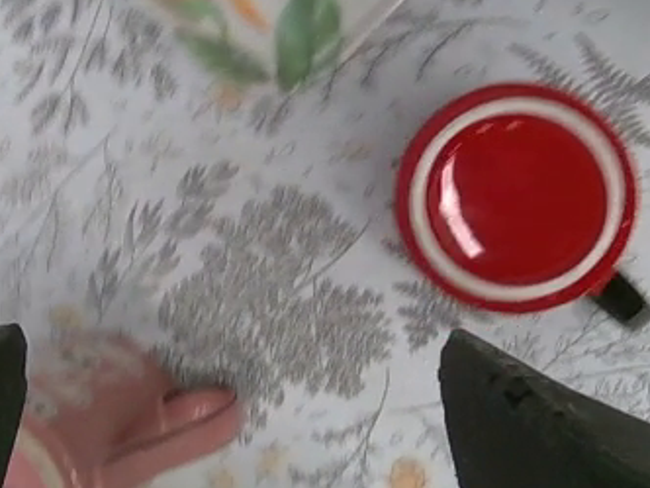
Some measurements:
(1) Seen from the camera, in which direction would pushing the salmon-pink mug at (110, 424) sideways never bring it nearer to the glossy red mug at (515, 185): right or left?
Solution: Left
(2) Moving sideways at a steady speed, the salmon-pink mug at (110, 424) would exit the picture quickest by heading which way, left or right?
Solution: Left
